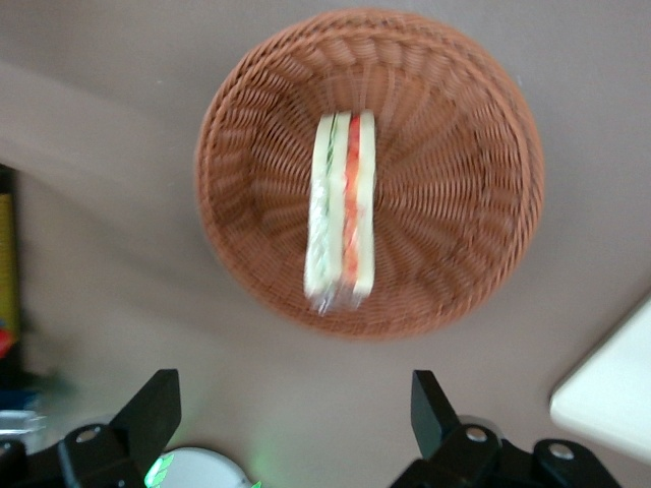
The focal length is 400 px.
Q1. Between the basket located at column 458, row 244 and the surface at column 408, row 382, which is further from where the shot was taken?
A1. the surface at column 408, row 382

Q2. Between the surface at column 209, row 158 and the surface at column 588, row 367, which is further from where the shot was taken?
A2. the surface at column 588, row 367

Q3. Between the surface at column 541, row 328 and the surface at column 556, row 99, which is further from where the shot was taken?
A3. the surface at column 541, row 328

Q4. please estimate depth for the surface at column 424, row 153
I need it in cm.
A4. ~35.4 centimeters

